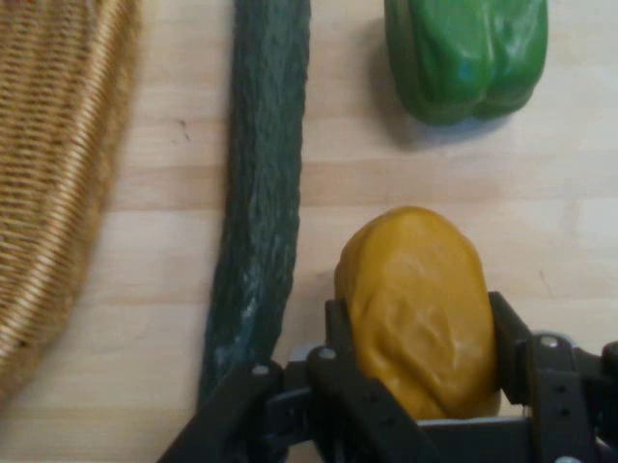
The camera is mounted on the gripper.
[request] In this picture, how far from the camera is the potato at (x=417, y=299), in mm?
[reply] About 161 millimetres from the camera.
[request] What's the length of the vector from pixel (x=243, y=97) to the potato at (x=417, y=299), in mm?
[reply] 155 millimetres or so.
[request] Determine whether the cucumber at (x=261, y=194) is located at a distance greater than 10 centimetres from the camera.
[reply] yes
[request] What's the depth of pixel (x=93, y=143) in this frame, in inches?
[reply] The camera is 11.0 inches from pixel (x=93, y=143).
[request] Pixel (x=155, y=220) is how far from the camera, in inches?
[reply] Close to 11.5 inches.
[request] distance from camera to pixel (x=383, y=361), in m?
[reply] 0.153 metres from the camera.
